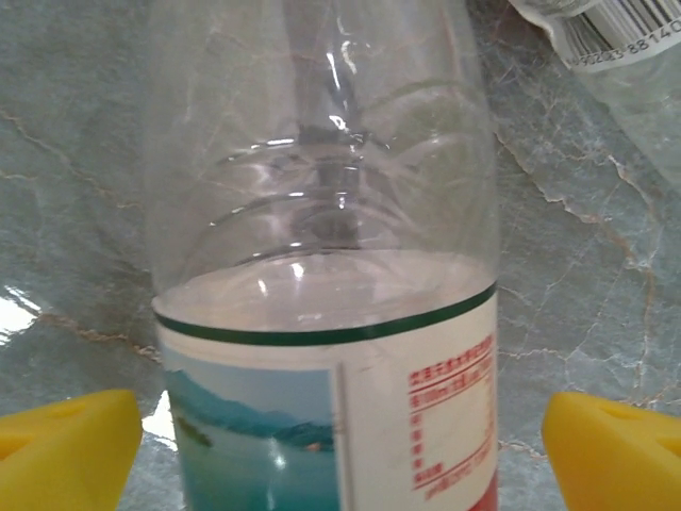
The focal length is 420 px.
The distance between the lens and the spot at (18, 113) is four inches.
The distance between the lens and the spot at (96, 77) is four inches.
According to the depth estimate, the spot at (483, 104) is five inches from the camera.
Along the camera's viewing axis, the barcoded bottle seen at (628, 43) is four inches out.
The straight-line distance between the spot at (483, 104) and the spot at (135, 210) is four inches.
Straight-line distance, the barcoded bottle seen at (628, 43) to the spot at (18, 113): five inches.
